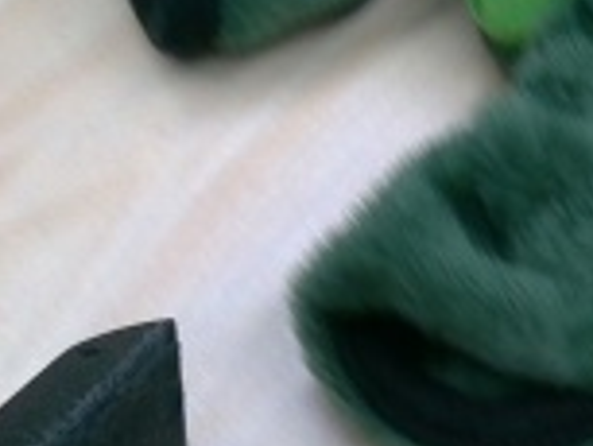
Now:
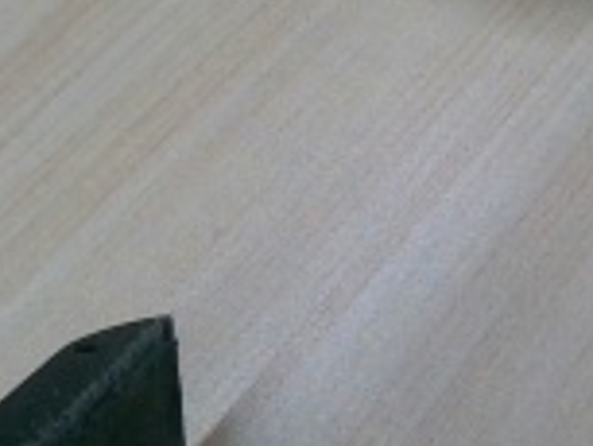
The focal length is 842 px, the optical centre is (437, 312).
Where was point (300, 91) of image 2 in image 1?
hidden
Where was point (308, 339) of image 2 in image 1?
out of view
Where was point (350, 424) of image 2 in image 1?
out of view
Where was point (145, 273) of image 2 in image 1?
out of view
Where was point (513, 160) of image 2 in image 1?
out of view
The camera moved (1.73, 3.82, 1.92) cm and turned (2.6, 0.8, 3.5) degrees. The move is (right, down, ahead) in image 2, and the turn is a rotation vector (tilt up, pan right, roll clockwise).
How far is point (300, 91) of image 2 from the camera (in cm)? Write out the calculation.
In image 1: hidden, so can't triangulate
Estimated depth ≈ 13.2 cm
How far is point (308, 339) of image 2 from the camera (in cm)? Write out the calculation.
In image 1: out of view, so can't triangulate
Estimated depth ≈ 11.1 cm
